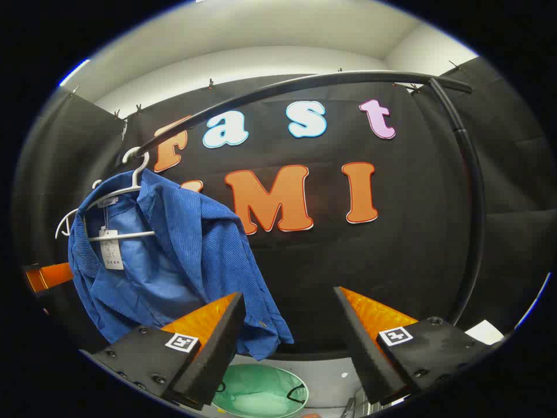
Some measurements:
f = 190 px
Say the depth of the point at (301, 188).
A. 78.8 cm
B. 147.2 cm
A. 78.8 cm
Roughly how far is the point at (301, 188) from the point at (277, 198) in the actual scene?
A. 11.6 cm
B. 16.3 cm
A. 11.6 cm
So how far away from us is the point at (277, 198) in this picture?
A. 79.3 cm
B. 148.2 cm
A. 79.3 cm
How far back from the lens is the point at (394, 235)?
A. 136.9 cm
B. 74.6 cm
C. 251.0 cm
B. 74.6 cm
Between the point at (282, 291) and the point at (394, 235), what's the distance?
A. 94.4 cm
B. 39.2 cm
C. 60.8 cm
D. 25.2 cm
C. 60.8 cm
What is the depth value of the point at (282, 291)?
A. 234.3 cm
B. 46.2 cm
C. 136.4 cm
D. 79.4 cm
D. 79.4 cm
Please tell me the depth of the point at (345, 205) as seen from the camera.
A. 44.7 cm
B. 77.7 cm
B. 77.7 cm
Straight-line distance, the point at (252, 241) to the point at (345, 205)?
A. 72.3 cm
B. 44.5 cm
B. 44.5 cm
